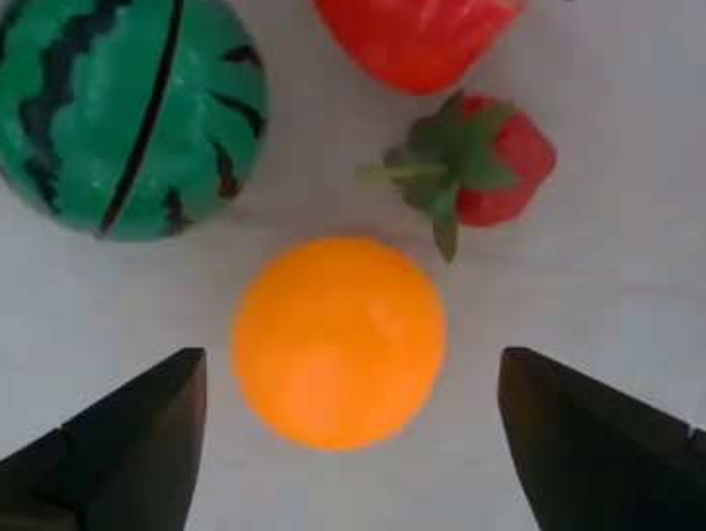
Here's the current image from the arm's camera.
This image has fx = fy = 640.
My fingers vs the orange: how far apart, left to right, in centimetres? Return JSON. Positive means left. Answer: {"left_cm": 0.2}
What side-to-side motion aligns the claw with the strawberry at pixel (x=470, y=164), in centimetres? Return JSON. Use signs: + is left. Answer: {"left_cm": -2.8}
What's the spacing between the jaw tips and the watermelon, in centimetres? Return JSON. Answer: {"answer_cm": 6.8}
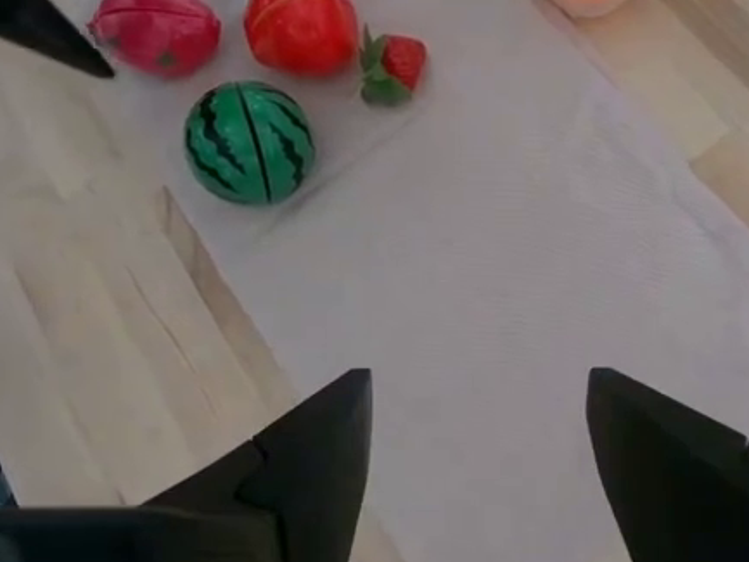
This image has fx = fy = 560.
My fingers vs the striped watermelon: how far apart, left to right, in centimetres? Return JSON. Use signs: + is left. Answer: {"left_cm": 9.7}
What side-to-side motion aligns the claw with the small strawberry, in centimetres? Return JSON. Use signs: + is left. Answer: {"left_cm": 3.2}
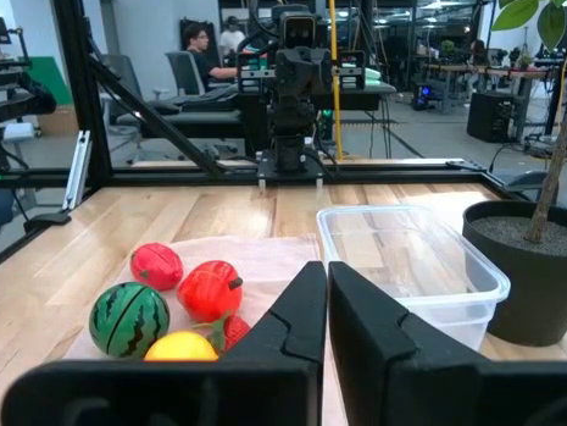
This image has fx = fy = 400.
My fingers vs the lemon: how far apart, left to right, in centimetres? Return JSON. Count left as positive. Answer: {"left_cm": 9.0}
